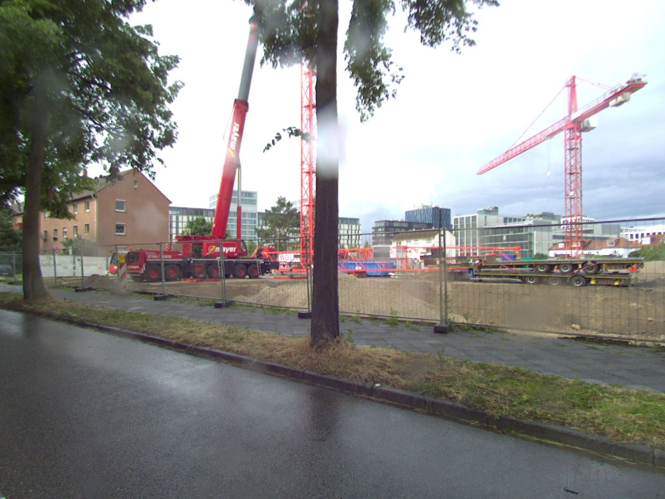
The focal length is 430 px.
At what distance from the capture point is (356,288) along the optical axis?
85.4ft

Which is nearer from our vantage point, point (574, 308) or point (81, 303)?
point (81, 303)

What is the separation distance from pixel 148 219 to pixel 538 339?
45.7 meters

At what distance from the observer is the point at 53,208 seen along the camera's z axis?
2401cm

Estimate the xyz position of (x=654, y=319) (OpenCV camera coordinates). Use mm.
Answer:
(17899, 3781, 25289)

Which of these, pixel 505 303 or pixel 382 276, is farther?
pixel 505 303

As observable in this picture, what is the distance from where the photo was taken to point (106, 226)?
4826 cm

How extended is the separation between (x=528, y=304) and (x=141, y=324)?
26.8m

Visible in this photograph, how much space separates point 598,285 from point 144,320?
30684mm

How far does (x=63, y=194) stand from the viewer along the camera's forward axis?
2562cm

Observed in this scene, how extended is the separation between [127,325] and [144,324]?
0.35 meters

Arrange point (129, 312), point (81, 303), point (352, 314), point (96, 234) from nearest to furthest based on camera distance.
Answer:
point (129, 312) < point (81, 303) < point (352, 314) < point (96, 234)

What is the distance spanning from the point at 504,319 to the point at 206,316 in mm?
23610

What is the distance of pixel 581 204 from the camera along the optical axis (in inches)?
3286

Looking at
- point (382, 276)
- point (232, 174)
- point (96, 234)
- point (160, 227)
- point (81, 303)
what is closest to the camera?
point (382, 276)

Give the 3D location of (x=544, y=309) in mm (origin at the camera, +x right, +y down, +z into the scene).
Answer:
(13665, 3799, 28752)

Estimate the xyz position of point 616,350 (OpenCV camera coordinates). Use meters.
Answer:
(13.24, 4.59, 21.09)

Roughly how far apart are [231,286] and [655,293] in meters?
27.2

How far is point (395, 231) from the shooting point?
30.1ft

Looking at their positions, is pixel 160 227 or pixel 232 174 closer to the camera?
pixel 232 174

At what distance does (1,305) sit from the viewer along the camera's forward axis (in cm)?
1378

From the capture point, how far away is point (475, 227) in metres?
8.24

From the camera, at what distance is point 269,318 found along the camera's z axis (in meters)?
10.5
